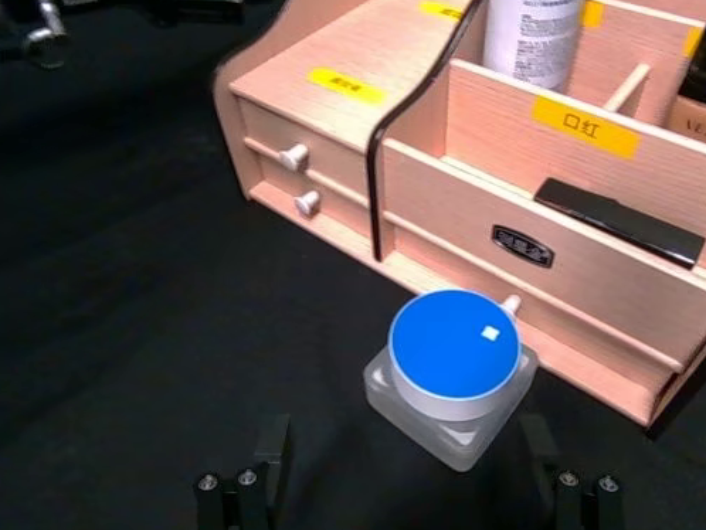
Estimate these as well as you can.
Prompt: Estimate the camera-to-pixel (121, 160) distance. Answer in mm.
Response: 414 millimetres

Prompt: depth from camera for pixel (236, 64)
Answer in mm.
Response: 315 millimetres

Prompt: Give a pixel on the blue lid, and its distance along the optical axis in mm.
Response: (451, 374), 219 millimetres

